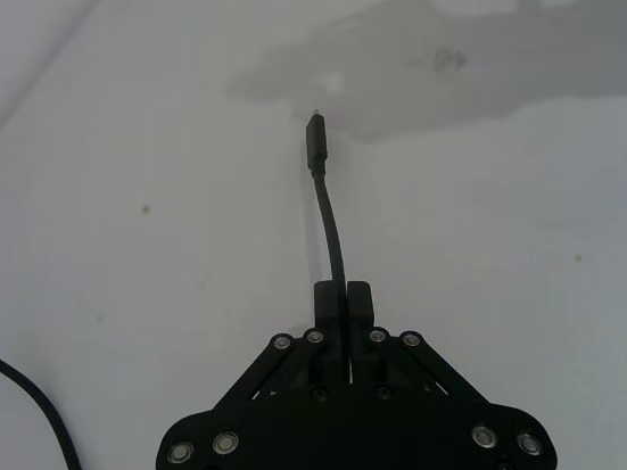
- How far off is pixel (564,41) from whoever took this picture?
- ~21.8 cm
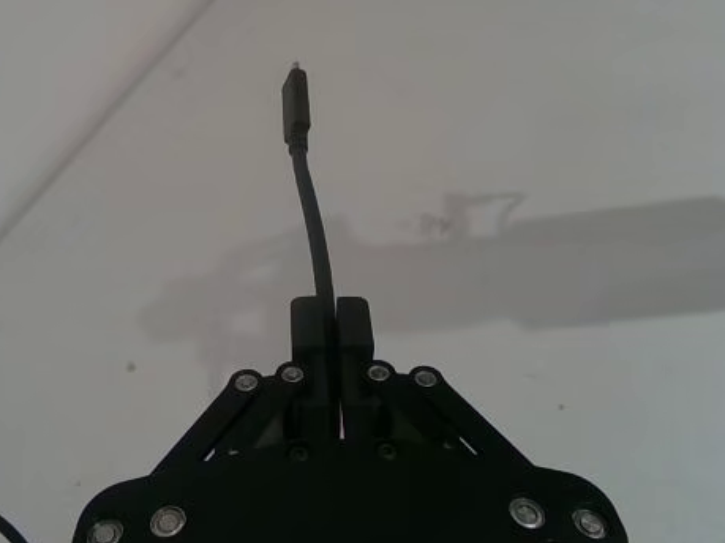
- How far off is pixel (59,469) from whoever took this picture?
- ~31.5 cm
